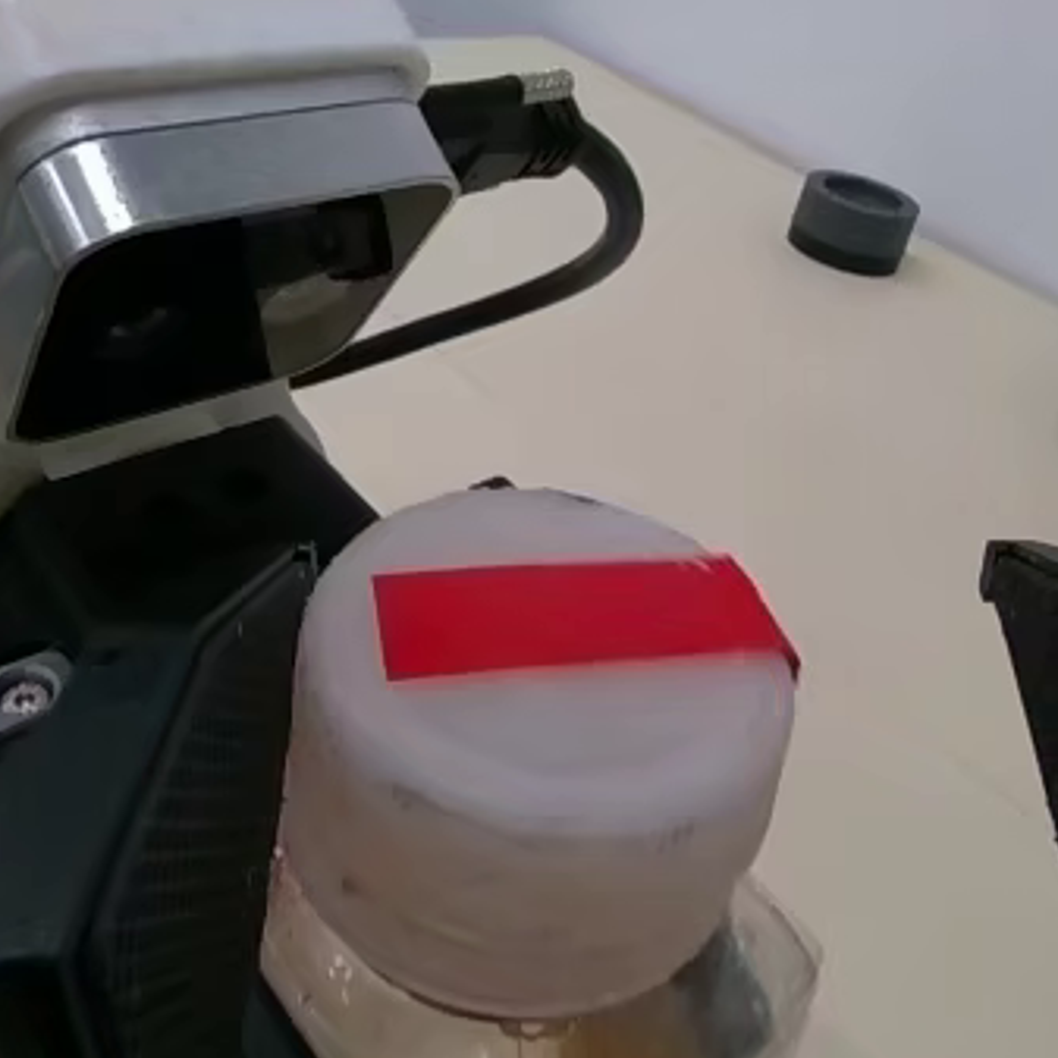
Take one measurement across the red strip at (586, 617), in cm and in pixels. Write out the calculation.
Real size ≈ 3.4 cm
Endpoints: (379, 622), (771, 613)
Apparent size = √((771 − 379)² + (622 − 613)²) = 392 px
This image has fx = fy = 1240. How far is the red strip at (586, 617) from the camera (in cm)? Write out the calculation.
Distance from the camera = focal length × real size ÷ apparent size = 1240 × 3.4 ÷ 392 = 10.8 cm
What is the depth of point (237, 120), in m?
0.12
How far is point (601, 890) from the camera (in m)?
0.09
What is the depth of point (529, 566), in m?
0.11
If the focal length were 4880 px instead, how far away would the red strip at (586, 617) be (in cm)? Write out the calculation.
Distance from the camera = focal length × real size ÷ apparent size = 4880 × 3.4 ÷ 392 = 42.3 cm
